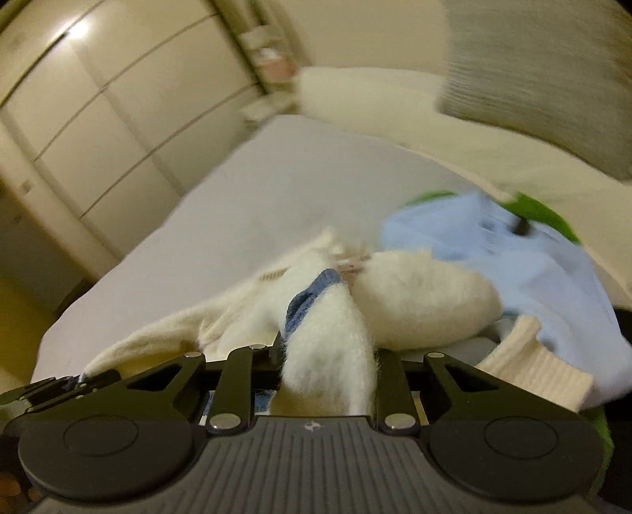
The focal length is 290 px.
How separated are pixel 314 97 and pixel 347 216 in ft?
2.170

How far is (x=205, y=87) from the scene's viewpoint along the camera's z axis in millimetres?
1438

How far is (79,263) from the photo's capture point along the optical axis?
1.627m

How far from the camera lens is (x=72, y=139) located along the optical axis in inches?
48.57

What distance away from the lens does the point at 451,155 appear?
0.515 meters

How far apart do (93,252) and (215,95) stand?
4.380 feet

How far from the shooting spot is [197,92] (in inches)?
56.54

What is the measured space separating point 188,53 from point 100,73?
0.559m

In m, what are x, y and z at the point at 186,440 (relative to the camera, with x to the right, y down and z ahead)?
(-0.025, 0.034, 0.049)

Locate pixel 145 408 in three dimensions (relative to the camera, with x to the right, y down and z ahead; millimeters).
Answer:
(-39, 32, 57)

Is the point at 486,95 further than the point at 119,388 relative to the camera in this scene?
Yes

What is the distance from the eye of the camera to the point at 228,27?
1.259 meters

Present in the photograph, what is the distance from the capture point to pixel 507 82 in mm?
312

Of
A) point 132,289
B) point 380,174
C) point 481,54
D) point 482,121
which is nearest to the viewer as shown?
point 481,54

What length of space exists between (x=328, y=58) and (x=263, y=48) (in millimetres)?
574

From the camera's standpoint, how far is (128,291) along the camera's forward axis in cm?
85.9

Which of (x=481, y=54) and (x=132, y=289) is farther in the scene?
(x=132, y=289)
